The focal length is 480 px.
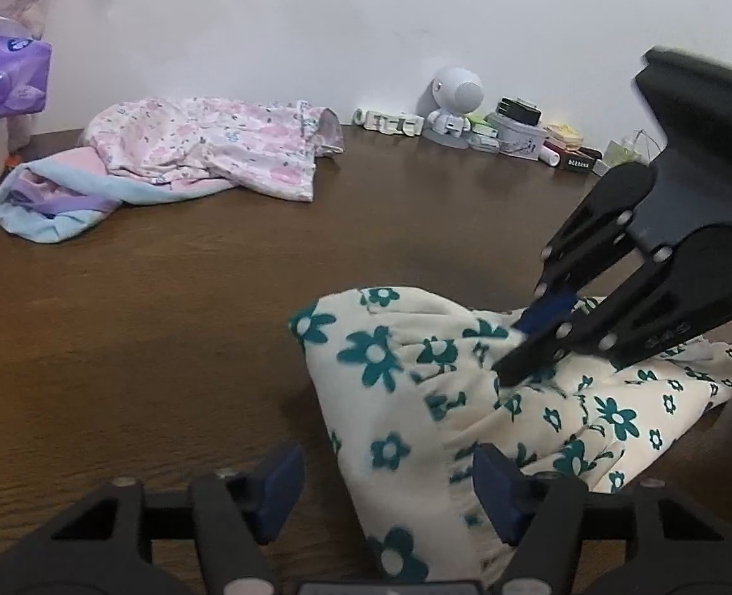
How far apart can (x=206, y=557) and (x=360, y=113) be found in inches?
28.42

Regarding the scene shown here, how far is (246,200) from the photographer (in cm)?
40.7

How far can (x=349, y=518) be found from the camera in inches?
7.20

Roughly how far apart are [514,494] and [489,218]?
0.443 meters

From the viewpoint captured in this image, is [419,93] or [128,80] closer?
[128,80]

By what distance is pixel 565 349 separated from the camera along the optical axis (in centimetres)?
20.4

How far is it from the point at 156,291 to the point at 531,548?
271 mm

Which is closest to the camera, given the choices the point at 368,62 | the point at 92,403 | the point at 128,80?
the point at 92,403

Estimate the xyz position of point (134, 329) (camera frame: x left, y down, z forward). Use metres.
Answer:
(0.132, 0.016, 0.246)

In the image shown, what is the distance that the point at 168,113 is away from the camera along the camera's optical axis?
45.6 cm

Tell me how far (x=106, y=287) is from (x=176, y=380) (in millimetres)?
97

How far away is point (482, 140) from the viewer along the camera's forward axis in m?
0.761

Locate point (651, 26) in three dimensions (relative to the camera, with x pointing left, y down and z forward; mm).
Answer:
(-651, -660, 826)

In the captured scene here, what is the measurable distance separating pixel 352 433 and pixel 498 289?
230mm

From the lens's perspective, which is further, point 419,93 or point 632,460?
point 419,93

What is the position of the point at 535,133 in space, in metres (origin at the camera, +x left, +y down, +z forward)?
(-0.305, -0.308, 0.793)

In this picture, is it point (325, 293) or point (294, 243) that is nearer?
point (325, 293)

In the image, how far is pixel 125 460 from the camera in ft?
0.587

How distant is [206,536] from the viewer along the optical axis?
70 millimetres

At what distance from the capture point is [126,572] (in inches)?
2.15

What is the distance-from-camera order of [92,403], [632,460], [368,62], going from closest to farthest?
[92,403] → [632,460] → [368,62]

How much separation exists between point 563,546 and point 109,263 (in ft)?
1.035

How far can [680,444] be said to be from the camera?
0.864 feet
